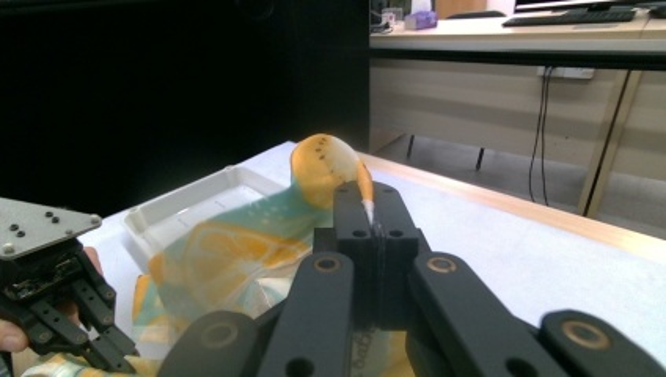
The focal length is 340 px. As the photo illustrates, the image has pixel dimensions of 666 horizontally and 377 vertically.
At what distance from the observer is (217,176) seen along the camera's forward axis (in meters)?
0.58

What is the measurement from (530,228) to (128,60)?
37.58 inches

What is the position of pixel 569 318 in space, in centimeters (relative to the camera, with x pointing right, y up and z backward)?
(3.8, -2.1, -5.4)

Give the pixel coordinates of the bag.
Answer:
[236, 252]

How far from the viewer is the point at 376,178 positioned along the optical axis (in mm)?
582

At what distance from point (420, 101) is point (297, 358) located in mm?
1700

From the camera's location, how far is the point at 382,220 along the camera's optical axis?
0.09 m

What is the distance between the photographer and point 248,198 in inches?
22.05

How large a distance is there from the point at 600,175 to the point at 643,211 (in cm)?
33.2

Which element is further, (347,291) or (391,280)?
(391,280)

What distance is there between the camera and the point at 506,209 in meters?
0.46

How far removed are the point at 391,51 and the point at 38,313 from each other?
125.2 centimetres

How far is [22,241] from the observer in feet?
0.76

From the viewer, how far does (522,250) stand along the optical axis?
390 millimetres

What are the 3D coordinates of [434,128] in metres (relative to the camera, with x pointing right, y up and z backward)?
(0.493, 0.290, -1.650)

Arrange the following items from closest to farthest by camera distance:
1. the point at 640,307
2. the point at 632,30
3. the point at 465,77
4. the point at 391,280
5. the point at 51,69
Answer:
1. the point at 391,280
2. the point at 640,307
3. the point at 51,69
4. the point at 632,30
5. the point at 465,77

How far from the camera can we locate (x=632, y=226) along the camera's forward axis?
4.481ft

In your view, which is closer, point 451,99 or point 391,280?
point 391,280
